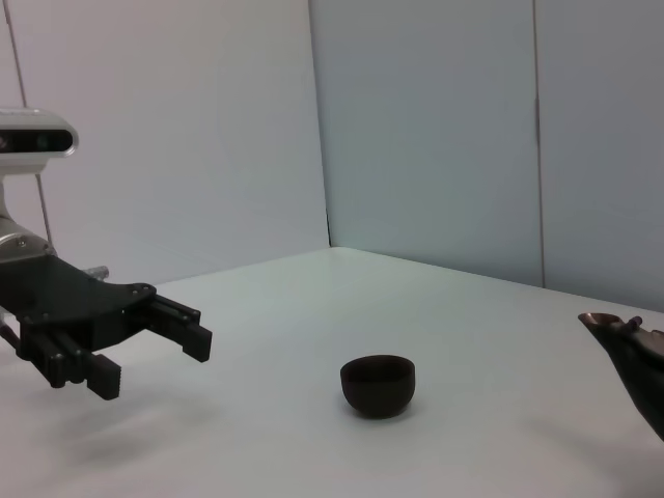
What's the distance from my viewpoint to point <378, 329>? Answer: About 59.6 cm from the camera.
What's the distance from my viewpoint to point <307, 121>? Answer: About 94.7 cm from the camera.
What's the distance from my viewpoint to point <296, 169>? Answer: About 94.9 cm from the camera.
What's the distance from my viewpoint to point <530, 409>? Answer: About 41.7 cm from the camera.
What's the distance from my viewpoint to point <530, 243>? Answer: About 70.5 cm from the camera.
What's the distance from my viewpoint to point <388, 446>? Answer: About 38.4 cm from the camera.
